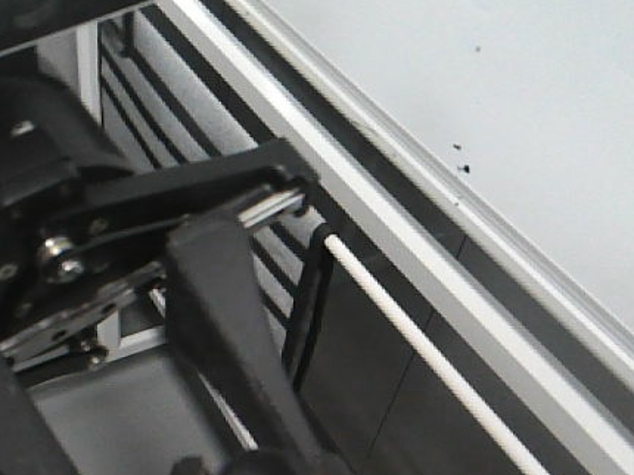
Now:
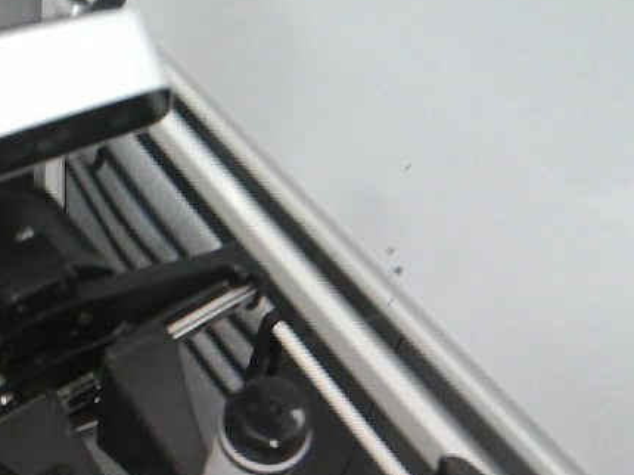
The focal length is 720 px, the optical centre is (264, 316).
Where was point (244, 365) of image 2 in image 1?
[293, 281]
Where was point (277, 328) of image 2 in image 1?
[330, 240]
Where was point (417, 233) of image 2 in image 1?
[488, 123]
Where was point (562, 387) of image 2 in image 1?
out of view
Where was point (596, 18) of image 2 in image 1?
out of view
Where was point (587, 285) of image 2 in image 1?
out of view
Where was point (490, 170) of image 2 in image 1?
[576, 41]
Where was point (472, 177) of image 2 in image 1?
[555, 51]
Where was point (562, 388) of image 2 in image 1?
out of view
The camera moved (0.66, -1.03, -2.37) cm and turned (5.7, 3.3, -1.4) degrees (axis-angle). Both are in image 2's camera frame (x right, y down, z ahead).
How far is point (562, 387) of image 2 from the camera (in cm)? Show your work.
Match in image 1: out of view, so can't triangulate
Estimated depth: about 31.8 cm
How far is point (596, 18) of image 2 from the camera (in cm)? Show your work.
Match in image 1: out of view, so can't triangulate
Estimated depth: about 26.6 cm
